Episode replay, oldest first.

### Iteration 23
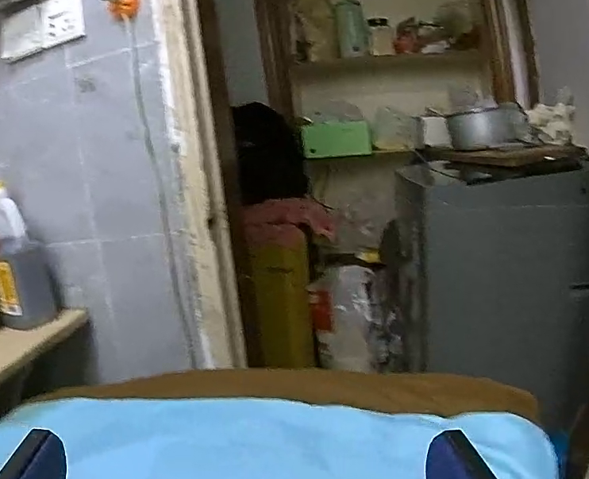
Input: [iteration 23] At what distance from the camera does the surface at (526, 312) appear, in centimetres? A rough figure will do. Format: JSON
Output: {"answer_cm": 103}

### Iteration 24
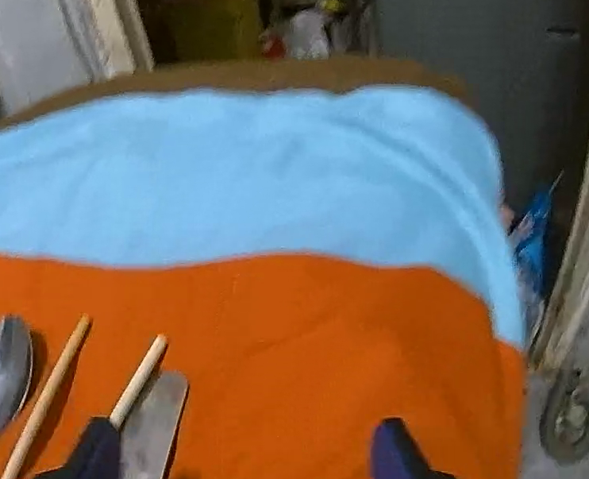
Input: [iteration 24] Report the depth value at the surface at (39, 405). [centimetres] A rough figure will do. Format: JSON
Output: {"answer_cm": 15}
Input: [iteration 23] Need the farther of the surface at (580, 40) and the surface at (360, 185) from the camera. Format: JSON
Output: {"answer": "surface at (360, 185)"}
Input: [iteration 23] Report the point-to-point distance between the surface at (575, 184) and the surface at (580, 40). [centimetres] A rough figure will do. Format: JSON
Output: {"answer_cm": 44}
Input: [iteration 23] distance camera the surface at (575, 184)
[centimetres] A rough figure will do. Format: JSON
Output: {"answer_cm": 96}
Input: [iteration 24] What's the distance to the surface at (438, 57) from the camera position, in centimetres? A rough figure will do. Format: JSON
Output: {"answer_cm": 92}
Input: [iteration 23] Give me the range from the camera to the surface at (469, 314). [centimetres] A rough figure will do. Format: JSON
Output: {"answer_cm": 105}
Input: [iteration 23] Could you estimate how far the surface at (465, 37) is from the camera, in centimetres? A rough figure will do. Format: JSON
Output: {"answer_cm": 177}
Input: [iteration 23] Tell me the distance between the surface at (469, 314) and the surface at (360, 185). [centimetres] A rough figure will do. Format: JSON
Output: {"answer_cm": 100}
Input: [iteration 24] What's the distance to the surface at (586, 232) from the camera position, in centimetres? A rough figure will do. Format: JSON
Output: {"answer_cm": 71}
